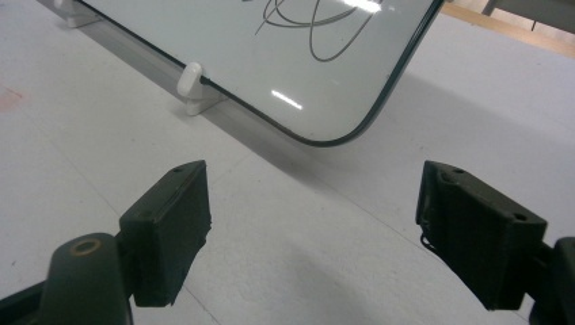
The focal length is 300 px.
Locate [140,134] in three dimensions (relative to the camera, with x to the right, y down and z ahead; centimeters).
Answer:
(-9.7, -1.8, 19.4)

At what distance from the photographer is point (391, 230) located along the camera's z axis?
162 millimetres

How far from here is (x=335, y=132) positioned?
6.03 inches

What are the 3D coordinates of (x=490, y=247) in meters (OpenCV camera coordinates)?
(0.049, 0.020, 0.070)

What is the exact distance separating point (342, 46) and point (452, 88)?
151 mm

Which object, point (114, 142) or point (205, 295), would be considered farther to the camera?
point (114, 142)

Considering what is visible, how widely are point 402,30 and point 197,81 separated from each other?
123mm

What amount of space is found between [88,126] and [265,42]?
0.130 metres

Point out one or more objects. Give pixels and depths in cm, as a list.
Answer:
- scribbles (312, 26): 15.7 cm

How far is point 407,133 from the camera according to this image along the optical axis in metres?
0.212

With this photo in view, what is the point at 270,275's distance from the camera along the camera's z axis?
14.3 centimetres

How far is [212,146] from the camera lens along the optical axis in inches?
7.53

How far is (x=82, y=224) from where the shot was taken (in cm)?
15.3

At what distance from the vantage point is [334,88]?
15.3 cm

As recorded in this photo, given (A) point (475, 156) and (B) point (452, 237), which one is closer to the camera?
(B) point (452, 237)

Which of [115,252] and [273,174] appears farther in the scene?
[273,174]

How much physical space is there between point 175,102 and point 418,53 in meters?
0.228

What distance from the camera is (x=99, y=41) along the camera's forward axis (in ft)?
0.848
